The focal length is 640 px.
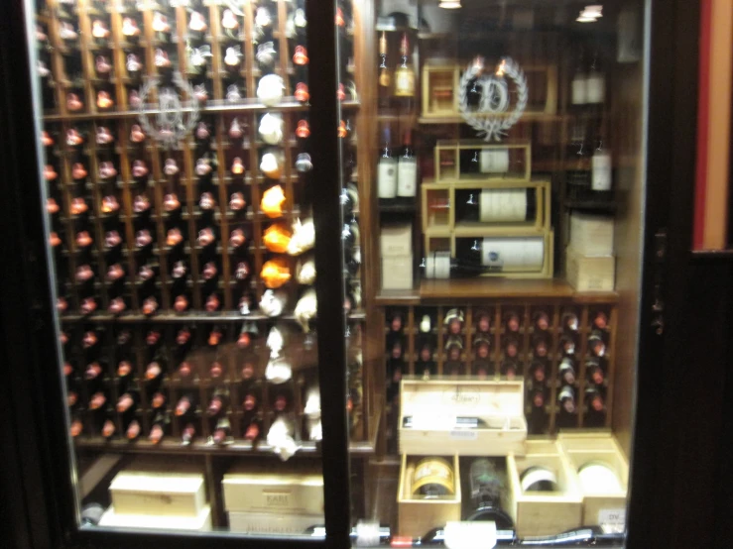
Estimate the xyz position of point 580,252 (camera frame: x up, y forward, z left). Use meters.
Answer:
(0.07, 2.00, -0.67)

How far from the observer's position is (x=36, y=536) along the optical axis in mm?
1774

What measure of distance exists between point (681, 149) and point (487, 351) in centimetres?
89

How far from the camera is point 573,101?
198 centimetres

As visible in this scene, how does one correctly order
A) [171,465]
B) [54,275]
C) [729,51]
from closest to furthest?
[729,51]
[54,275]
[171,465]

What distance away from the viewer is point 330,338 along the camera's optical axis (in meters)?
1.61

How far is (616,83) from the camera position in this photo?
194cm

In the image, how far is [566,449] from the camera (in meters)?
2.03

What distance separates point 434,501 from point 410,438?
0.21 meters

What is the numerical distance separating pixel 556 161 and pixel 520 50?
361mm

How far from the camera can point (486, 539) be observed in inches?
70.1

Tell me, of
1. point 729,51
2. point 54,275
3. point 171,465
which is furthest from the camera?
point 171,465

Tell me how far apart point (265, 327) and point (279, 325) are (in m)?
0.05

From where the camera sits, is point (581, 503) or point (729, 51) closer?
point (729, 51)

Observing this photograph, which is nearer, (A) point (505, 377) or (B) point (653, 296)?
(B) point (653, 296)

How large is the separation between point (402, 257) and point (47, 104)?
1148mm

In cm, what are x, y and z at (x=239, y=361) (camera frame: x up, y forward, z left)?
(-27, 196, 39)

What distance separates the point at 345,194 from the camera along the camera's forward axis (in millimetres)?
1859

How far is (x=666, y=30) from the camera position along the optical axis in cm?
140

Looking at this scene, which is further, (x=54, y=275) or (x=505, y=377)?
(x=505, y=377)

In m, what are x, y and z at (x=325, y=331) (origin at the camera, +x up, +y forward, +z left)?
(-0.14, 1.60, 0.10)

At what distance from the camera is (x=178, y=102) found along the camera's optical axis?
183cm

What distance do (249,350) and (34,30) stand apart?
105cm
